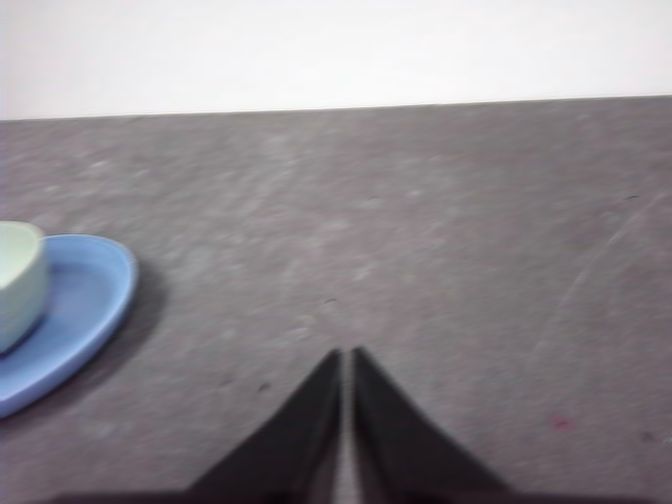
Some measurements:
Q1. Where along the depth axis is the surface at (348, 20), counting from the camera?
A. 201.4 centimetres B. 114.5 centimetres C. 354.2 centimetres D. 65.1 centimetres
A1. D. 65.1 centimetres

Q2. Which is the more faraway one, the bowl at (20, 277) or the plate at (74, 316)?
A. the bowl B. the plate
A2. B. the plate

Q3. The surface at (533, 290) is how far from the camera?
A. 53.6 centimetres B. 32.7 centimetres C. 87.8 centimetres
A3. B. 32.7 centimetres

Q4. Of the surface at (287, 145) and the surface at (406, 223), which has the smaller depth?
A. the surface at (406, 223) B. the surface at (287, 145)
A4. A. the surface at (406, 223)

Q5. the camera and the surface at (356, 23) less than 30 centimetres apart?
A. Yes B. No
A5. B. No

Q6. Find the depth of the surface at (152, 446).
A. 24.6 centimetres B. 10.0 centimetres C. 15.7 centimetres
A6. A. 24.6 centimetres

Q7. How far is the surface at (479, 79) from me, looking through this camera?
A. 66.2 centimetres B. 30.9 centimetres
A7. A. 66.2 centimetres

